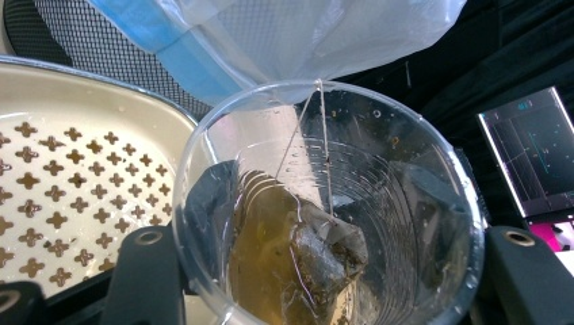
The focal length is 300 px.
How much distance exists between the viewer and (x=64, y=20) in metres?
0.19

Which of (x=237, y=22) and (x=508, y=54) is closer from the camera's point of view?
(x=237, y=22)

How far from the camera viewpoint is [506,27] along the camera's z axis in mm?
1840

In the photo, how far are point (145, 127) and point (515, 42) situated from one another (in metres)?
2.38

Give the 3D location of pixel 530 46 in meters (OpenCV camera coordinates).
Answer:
(1.506, -0.714, 1.805)

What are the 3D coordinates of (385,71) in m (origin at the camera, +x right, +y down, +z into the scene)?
(0.548, -0.506, 1.629)

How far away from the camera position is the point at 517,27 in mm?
1823

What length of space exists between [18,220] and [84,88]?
65 mm

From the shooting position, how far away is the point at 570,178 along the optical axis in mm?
1534

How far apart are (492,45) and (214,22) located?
2085 millimetres

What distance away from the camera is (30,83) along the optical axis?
125 millimetres

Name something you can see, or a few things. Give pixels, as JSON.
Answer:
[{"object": "clear cup", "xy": [325, 203]}]

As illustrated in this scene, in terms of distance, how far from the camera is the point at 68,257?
132 mm

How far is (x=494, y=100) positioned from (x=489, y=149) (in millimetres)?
336

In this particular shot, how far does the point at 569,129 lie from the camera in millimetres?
1541

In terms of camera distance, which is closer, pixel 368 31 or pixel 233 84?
pixel 368 31

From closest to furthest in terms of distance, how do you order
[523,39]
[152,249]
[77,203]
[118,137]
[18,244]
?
1. [152,249]
2. [18,244]
3. [77,203]
4. [118,137]
5. [523,39]

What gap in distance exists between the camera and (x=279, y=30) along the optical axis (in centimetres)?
14.5
